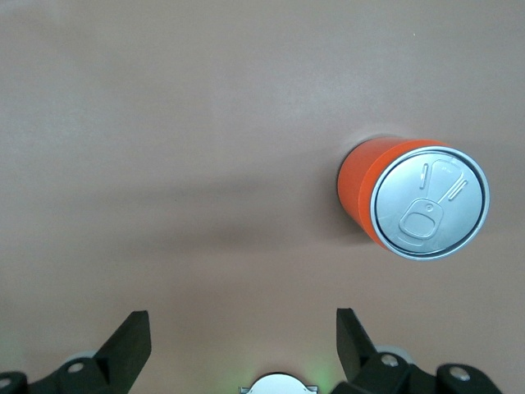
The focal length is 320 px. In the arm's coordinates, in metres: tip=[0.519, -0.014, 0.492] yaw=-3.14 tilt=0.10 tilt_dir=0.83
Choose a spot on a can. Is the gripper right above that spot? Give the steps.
Can: pixel (416, 194)
Where the gripper would land: (273, 181)
Offset right in the image ≈ 0.206 m
Offset up in the image ≈ 0.008 m (measured parallel to the ground, though from here the point appears below the landing spot)
Image right, in the arm's axes = (cos(yaw), sin(yaw)) = (cos(-3.14), sin(-3.14)) = (-1.000, -0.002)
Image up, in the arm's axes = (-sin(yaw), cos(yaw)) = (0.002, -1.000)
Move = offset right · image right + offset up · image up = 0.206 · (-1.000, -0.002) + 0.008 · (0.002, -1.000) = (-0.206, -0.008) m
Goal = tip + move = (0.519, -0.014) + (-0.206, -0.008) = (0.313, -0.022) m
Length of the move = √((-0.206)² + (-0.008)²) = 0.206 m
Lined up (within 0.02 m)? 0.206 ≥ 0.02, so no
